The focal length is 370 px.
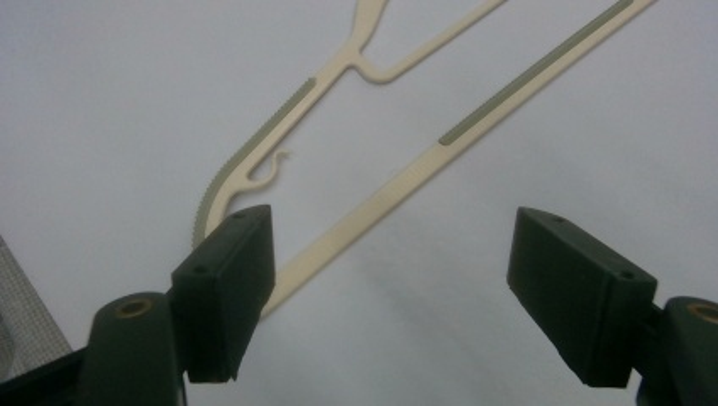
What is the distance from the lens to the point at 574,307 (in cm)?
7.5

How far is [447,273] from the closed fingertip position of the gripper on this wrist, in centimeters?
7.5

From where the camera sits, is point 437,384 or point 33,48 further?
point 33,48

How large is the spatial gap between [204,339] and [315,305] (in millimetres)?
105

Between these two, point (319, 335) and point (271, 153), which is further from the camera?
point (271, 153)

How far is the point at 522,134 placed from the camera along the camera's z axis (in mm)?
195

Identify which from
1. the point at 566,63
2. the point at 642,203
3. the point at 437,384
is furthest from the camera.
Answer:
the point at 566,63

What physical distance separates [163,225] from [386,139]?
4.80 inches

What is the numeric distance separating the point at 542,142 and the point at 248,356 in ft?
0.589

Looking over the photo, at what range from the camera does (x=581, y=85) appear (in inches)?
7.98

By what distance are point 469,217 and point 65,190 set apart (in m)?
0.209

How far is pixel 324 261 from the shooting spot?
176 mm

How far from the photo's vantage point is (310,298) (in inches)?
6.74

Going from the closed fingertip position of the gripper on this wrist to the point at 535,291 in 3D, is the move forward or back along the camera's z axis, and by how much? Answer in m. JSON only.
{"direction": "back", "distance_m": 0.024}

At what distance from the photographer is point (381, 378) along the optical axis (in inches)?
6.32

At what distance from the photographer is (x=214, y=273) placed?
66 mm

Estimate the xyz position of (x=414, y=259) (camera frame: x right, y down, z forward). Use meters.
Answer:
(0.027, 0.027, 0.176)

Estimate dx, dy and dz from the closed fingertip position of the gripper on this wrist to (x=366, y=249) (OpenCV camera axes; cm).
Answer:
(-0.5, 1.6, 6.5)

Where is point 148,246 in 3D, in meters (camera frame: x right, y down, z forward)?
(-0.104, 0.021, 0.181)

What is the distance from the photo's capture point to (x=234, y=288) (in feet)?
0.237

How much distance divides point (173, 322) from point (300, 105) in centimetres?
15.6

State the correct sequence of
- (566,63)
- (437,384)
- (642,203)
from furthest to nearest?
(566,63) → (642,203) → (437,384)

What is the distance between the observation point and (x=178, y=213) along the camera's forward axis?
0.185 m

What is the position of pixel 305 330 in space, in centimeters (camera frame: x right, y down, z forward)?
(-2.4, 5.8, 16.7)

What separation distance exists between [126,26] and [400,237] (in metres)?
0.209

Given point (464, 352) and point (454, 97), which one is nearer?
point (464, 352)

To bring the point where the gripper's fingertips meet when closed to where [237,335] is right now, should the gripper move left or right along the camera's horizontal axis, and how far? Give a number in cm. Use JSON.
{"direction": "left", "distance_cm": 3.3}
